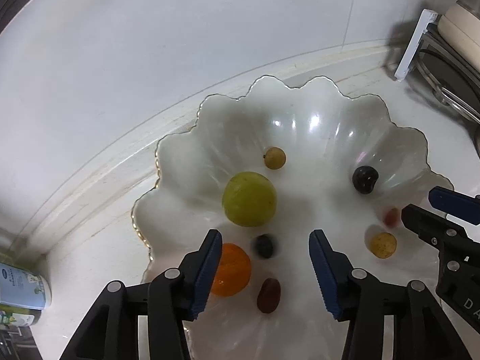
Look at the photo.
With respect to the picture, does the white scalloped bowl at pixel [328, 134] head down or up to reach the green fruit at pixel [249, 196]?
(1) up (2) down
(2)

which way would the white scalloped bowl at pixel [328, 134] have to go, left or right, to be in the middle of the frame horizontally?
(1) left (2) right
(1)

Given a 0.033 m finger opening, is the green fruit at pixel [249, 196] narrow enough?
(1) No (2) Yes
(1)

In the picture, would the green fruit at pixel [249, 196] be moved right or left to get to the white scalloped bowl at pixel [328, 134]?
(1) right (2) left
(1)

